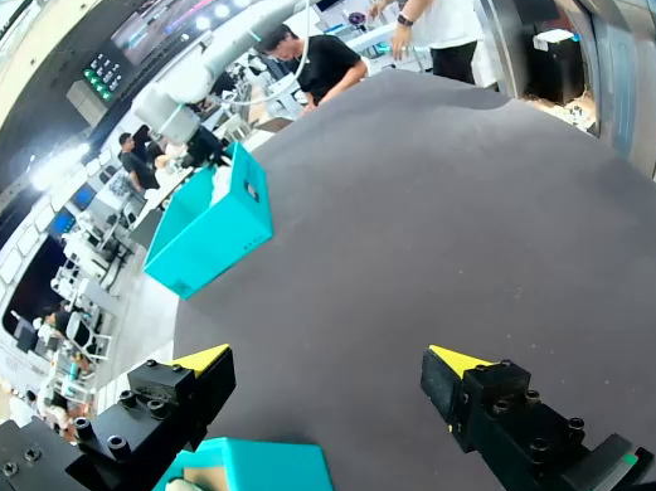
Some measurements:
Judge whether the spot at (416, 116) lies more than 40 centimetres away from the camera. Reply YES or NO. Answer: YES.
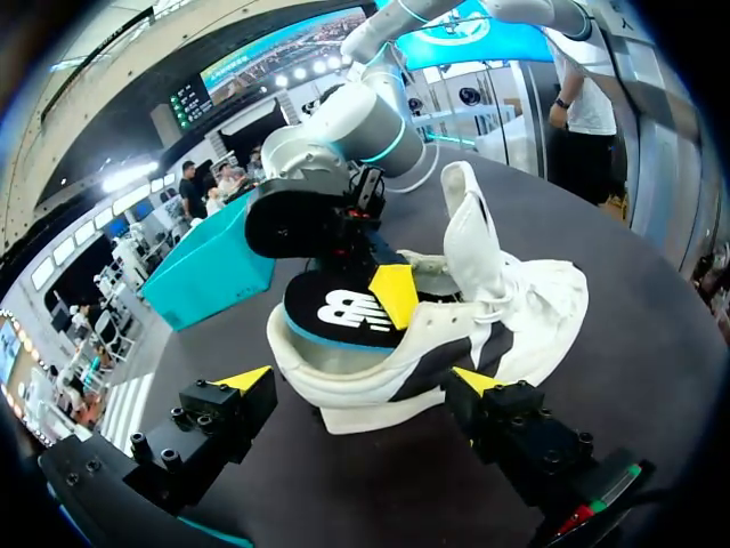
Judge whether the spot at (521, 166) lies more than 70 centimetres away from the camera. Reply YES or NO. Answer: YES.
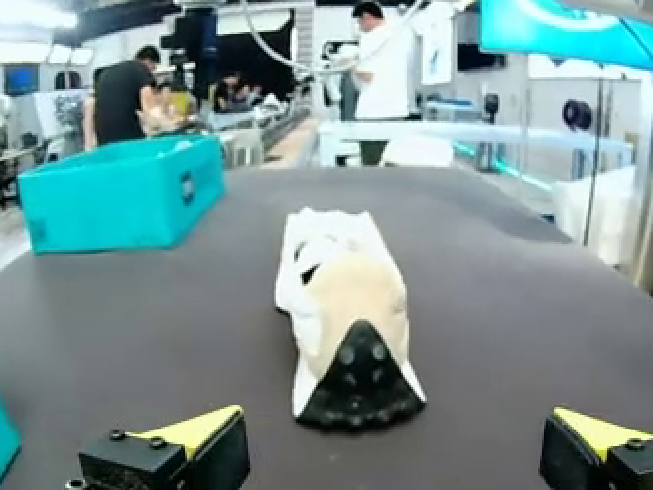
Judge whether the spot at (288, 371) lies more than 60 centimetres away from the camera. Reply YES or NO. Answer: NO.
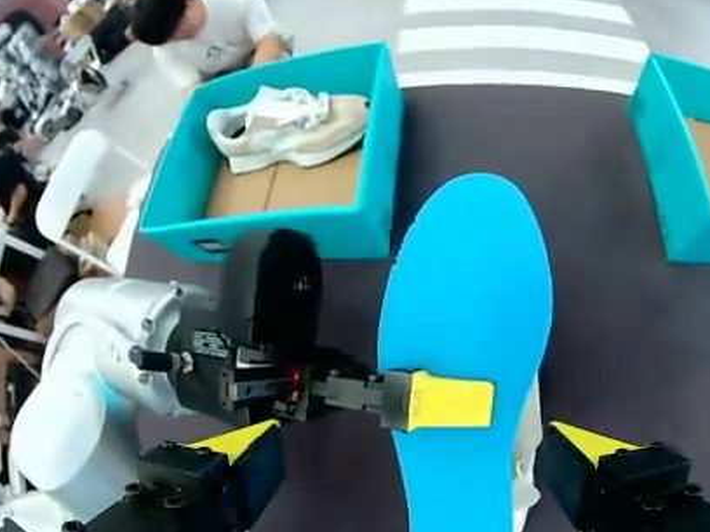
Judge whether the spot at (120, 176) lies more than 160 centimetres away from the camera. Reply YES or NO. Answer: YES.
